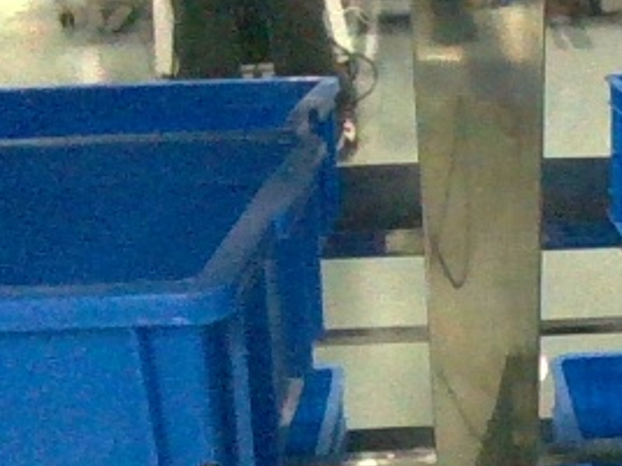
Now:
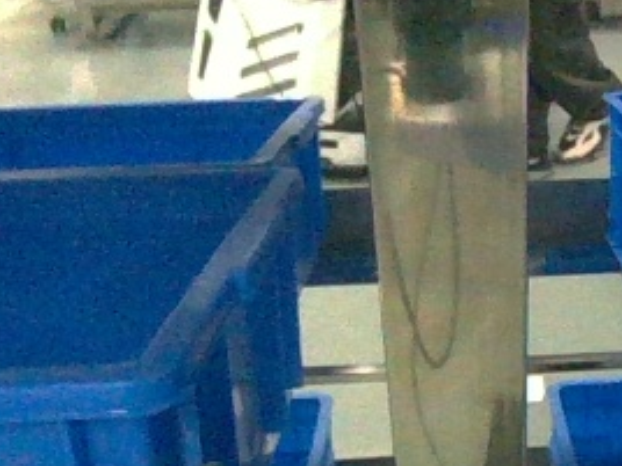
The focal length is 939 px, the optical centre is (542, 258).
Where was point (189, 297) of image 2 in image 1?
[238, 227]
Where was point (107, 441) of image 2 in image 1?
[170, 348]
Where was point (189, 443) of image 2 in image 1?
[237, 359]
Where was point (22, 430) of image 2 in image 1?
[95, 335]
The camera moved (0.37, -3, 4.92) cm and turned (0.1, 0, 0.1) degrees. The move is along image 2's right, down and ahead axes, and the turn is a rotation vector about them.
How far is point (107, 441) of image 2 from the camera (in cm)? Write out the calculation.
In image 1: (170, 348)
Lens distortion: small
Without the rotation = (170, 348) rotated by (-0.1, 0, -0.1) degrees = (170, 350)
Shift in y = 350 - 441 = -91 px
Pixels from centre = 350 - 258 = 92 px
Depth = (focal length · move down - pixels from centre · move ahead) / shift = (939 · (-3) - 92 · 4.92) / (-91) = (-2817 - 452.64) / (-91) = -3269.64 / (-91) = 35.9 cm
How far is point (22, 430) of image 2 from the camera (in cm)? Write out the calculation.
In image 1: (95, 335)
Lens distortion: small
Without the rotation = (95, 335) rotated by (-0.1, 0, -0.1) degrees = (95, 337)
Shift in y = 337 - 430 = -93 px
Pixels from centre = 337 - 258 = 79 px
Depth = (focal length · move down - pixels from centre · move ahead) / shift = (939 · (-3) - 79 · 4.92) / (-93) = (-2817 - 388.68) / (-93) = -3205.68 / (-93) = 34.5 cm
